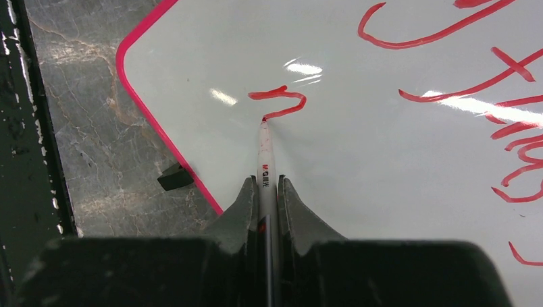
The z-distance from the camera to point (415, 73) is 153mm.
Between point (15, 146) and point (286, 48), the one that comes first in depth is point (286, 48).
The actual distance between point (286, 48) and point (349, 52) is close to 35mm.
